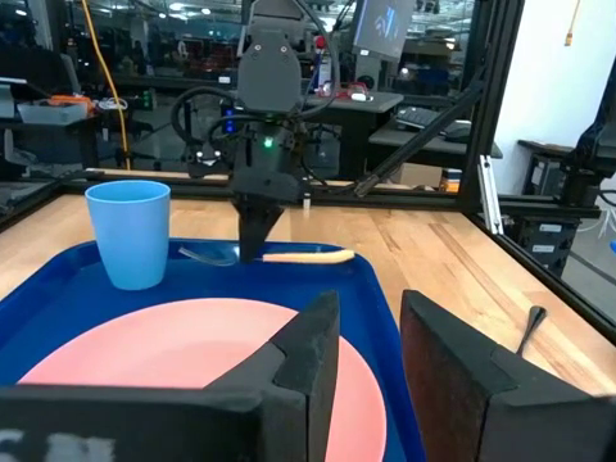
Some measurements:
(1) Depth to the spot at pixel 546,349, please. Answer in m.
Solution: 0.40
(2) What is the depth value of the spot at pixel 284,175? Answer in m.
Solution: 0.40
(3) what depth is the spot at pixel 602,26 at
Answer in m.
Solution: 2.96
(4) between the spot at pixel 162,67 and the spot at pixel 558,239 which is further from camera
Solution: spot at pixel 162,67
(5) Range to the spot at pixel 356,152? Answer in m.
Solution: 1.25
